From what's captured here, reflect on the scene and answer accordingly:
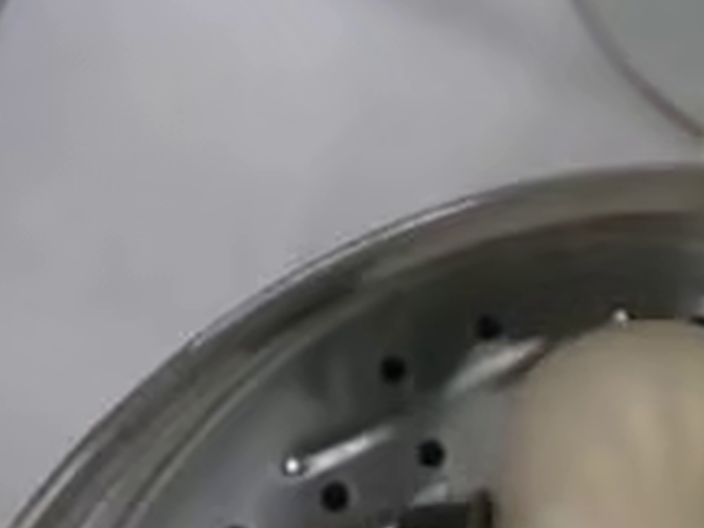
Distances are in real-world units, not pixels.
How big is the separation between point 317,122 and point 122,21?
0.259 feet

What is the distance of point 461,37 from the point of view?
42.3cm

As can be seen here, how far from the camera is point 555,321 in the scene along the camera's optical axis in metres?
0.25

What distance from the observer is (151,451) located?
0.723ft

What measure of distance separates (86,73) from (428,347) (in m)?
0.23

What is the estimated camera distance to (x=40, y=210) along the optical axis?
42.7 centimetres

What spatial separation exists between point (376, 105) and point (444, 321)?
188 mm

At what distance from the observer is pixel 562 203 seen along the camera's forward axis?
0.24 meters

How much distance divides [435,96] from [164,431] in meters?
0.22

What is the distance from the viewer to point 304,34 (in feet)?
1.40

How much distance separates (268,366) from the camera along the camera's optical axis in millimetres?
248

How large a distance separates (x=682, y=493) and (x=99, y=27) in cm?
29.6

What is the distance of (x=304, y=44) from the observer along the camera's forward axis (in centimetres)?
42.6

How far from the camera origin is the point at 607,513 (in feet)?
0.74

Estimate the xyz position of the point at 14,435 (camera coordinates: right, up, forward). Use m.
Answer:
(-0.115, -0.061, 0.421)

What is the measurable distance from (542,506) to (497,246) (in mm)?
59

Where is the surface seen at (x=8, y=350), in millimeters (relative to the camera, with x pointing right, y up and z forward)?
(-118, -31, 424)

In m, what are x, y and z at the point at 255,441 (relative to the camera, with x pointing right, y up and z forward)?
(-0.020, -0.040, 0.254)
